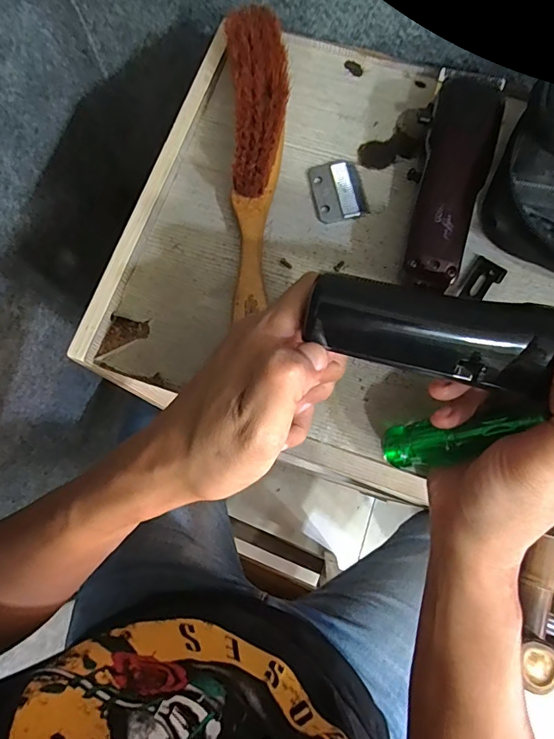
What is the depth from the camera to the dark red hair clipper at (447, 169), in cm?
30.7
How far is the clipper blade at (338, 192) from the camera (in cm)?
33.0
